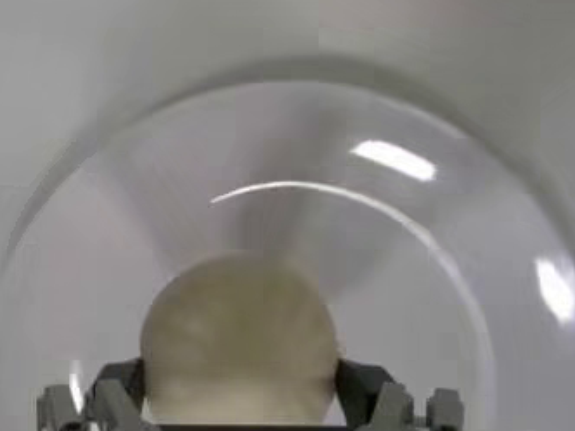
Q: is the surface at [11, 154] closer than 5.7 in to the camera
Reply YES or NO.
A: NO
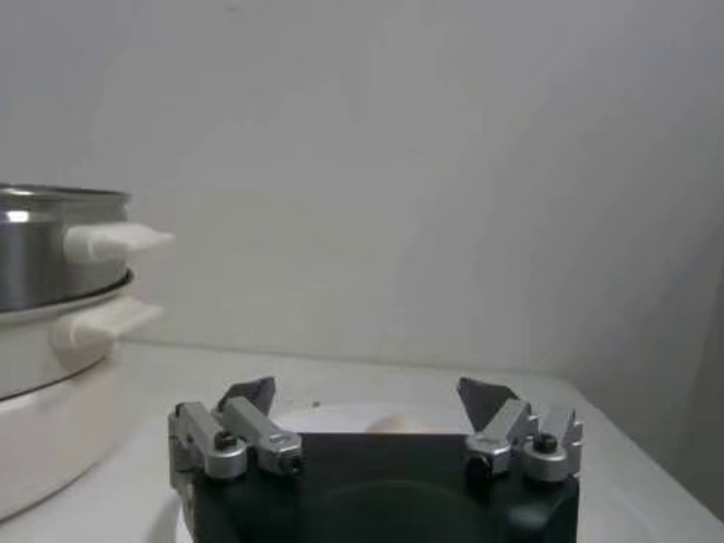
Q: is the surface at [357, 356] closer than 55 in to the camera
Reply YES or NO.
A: YES
